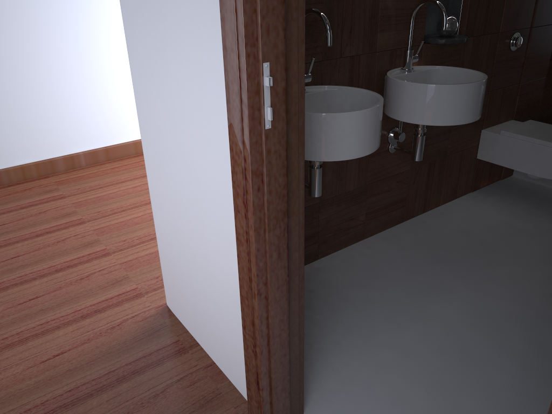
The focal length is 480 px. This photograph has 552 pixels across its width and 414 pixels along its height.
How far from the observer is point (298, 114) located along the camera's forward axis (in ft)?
3.60

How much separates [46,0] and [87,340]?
7.62 ft

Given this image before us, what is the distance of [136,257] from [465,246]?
167cm

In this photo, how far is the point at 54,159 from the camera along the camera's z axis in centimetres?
342

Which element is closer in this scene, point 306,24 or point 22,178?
point 306,24

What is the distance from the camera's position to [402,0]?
6.82 feet

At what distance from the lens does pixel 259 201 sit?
43.0 inches

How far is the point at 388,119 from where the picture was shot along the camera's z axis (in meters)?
2.30

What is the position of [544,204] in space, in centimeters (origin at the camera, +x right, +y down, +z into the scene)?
(160, -2, 285)

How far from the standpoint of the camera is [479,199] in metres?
2.93

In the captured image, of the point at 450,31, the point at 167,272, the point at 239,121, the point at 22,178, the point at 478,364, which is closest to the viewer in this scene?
the point at 239,121

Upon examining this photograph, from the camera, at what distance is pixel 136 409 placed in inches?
61.9

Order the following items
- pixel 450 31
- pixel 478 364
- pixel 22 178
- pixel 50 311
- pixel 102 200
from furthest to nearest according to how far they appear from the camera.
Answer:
pixel 22 178
pixel 102 200
pixel 450 31
pixel 50 311
pixel 478 364

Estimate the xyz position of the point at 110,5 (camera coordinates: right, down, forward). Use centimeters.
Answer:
(-115, -139, 330)

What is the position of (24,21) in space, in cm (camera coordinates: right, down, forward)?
(-160, -118, 304)

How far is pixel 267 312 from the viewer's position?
4.07ft

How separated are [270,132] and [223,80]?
206mm

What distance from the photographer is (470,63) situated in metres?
2.53

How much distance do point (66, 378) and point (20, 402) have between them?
0.50 ft

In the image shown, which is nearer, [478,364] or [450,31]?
[478,364]

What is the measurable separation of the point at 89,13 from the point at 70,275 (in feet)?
6.30

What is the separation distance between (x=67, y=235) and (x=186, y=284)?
1196 mm

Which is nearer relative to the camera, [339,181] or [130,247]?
[339,181]
